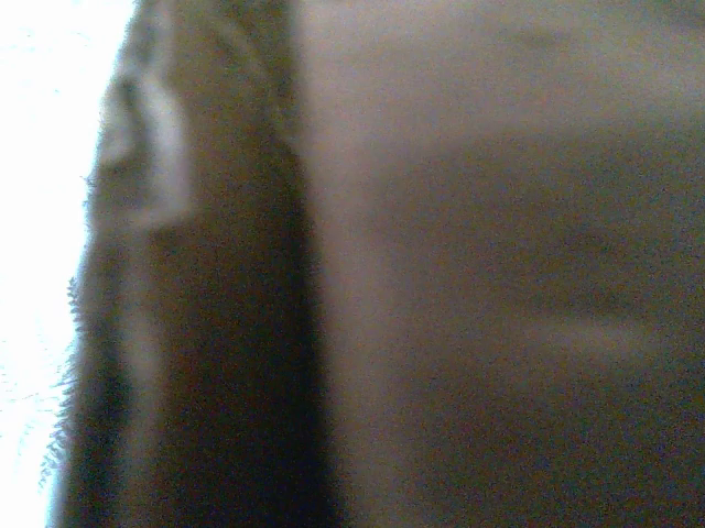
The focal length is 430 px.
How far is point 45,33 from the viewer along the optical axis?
0.29m

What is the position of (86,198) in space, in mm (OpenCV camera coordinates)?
(-142, -35, 223)

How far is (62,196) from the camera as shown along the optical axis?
226mm

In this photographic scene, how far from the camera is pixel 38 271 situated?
8.21 inches

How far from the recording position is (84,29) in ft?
0.93

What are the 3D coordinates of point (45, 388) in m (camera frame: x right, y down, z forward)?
(-0.134, 0.054, 0.183)

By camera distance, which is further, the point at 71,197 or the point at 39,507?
the point at 71,197

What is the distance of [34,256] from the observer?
21.3 cm

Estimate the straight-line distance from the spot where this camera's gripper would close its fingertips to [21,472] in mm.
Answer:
163

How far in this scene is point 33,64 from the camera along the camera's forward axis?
27.6 centimetres

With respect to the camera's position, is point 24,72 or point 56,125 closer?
point 56,125

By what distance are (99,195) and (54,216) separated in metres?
0.03

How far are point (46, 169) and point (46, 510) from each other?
173 mm

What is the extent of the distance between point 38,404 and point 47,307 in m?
0.04

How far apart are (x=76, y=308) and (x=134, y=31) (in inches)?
7.42

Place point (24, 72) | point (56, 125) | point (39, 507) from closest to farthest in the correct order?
point (39, 507) → point (56, 125) → point (24, 72)

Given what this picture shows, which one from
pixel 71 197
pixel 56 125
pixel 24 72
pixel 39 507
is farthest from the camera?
pixel 24 72

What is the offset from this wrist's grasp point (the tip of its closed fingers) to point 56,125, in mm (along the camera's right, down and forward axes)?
(-178, -116, 156)

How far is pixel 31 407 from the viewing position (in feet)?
0.59

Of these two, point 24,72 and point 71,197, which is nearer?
point 71,197

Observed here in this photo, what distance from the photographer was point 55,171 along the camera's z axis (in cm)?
23.4

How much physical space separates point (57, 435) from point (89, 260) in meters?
0.08

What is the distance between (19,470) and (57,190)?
0.452 feet

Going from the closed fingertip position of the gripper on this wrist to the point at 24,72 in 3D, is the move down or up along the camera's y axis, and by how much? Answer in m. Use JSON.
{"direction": "up", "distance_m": 0.159}

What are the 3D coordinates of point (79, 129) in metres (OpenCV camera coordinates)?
(-0.160, -0.078, 0.245)

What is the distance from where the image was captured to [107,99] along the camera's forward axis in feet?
0.83
